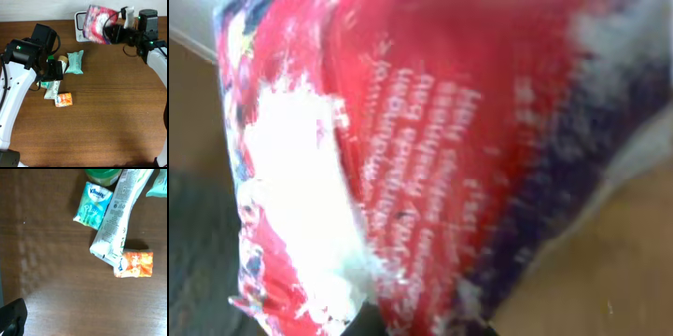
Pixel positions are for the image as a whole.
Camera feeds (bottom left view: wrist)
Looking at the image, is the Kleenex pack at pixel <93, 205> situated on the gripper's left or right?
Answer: left
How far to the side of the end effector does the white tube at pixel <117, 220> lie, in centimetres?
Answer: right: 2.8cm
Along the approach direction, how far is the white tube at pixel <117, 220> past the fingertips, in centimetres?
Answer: 18.5cm
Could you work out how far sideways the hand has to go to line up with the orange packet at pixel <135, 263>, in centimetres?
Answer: right: 6.5cm
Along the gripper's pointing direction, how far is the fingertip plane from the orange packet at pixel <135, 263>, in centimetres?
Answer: 18.1cm
